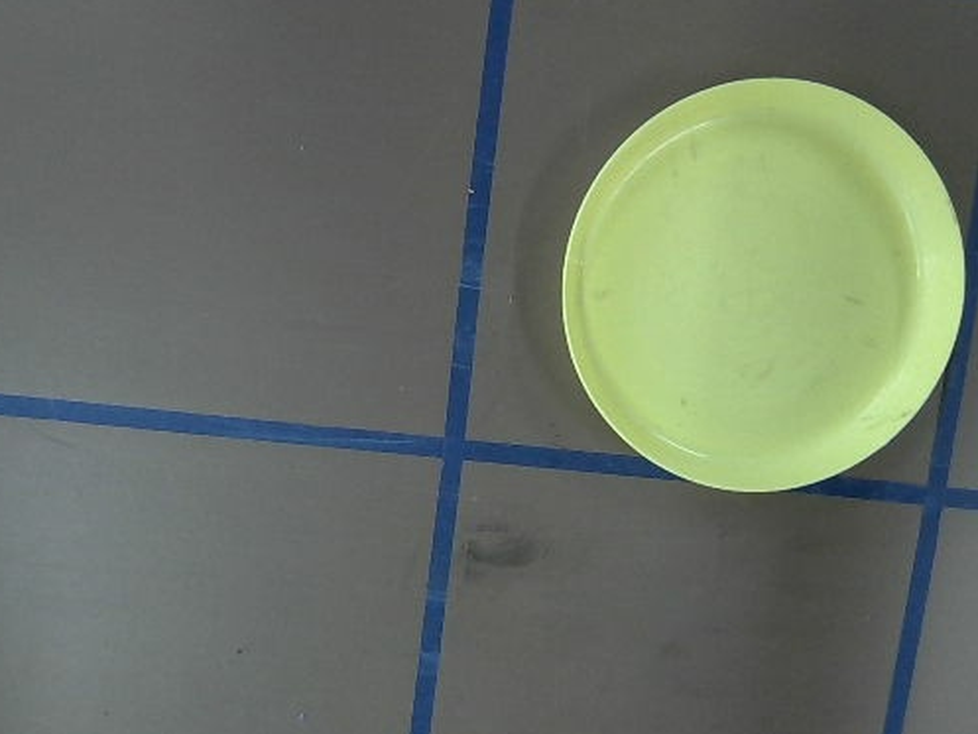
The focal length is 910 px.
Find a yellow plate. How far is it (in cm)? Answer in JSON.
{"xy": [764, 270], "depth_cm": 42.6}
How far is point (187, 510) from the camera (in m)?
0.43
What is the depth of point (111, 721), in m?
0.45
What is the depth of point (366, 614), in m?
0.44
